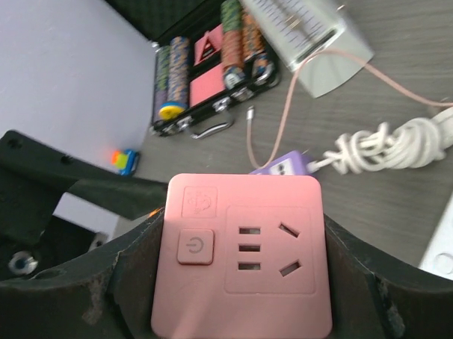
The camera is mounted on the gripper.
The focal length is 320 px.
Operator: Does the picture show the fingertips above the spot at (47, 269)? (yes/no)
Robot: Yes.
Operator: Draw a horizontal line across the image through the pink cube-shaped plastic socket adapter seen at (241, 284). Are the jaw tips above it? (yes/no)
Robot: Yes.
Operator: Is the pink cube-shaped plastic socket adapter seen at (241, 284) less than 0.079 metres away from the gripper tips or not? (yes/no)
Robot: Yes.
